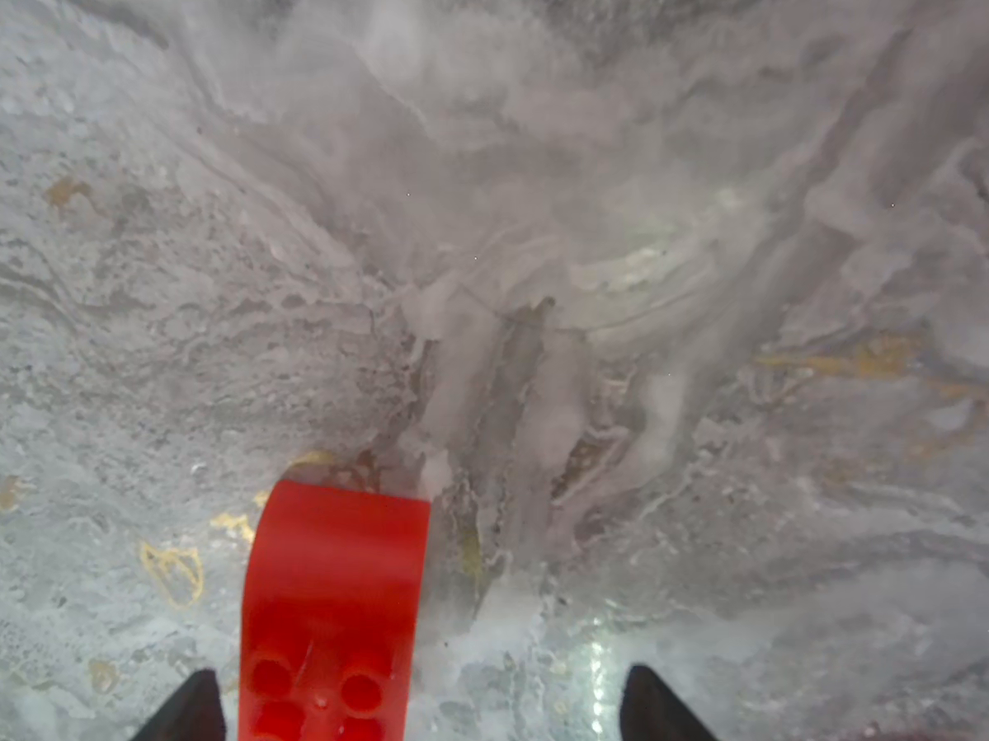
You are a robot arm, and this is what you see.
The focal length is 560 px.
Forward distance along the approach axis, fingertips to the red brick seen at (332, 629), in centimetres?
0.9 centimetres.
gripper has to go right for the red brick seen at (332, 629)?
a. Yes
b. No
b
